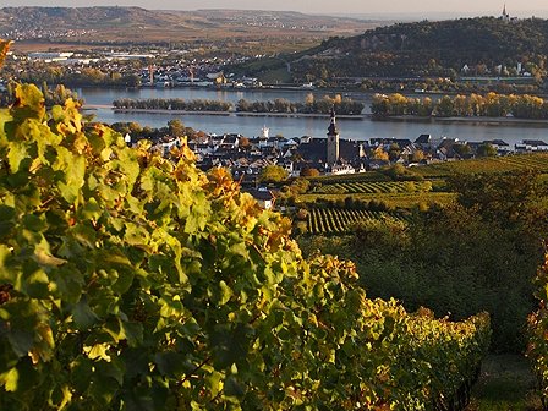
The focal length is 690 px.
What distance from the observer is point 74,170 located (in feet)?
8.95

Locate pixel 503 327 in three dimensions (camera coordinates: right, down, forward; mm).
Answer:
(11099, 5890, 32699)

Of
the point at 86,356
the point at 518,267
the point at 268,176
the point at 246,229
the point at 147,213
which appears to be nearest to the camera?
the point at 86,356

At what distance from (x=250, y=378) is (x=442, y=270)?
1397 inches

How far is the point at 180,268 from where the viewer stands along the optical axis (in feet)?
11.4

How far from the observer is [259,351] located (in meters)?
4.26

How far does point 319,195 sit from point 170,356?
6226 centimetres

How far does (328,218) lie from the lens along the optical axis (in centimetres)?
5606

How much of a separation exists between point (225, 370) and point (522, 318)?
31.9 m

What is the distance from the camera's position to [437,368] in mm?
13024

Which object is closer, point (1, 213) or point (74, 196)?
point (1, 213)

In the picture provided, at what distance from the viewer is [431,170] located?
75.8 m

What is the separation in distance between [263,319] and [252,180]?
67.4 metres

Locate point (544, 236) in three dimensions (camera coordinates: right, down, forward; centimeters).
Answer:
(1623, 187, 4052)

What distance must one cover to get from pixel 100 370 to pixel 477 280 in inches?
1501

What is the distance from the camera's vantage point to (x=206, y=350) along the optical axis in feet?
11.6

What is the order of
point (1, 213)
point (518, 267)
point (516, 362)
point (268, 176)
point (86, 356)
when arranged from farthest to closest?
point (268, 176), point (518, 267), point (516, 362), point (86, 356), point (1, 213)

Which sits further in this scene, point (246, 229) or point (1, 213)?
point (246, 229)

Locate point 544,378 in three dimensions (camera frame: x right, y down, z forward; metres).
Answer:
(4.59, 2.93, 11.37)

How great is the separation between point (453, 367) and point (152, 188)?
11.9 metres

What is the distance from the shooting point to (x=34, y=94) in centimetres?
289

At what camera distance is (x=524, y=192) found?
4814 cm

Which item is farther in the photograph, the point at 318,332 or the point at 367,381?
the point at 367,381
